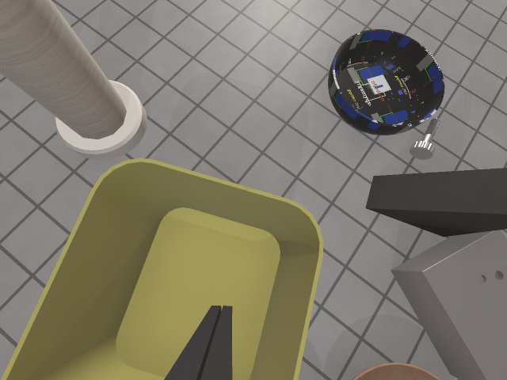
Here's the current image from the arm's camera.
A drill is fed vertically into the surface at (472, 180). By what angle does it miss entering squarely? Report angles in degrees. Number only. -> 55
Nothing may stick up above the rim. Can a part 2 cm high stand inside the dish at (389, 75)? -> yep
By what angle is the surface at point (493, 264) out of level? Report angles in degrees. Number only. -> 0
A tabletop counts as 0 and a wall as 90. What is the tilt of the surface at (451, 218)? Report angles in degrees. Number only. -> 90
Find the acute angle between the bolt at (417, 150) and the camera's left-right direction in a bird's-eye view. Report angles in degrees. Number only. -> 58
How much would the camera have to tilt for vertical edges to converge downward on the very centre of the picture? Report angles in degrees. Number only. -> 16
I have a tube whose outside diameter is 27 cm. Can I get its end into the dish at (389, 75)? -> nope
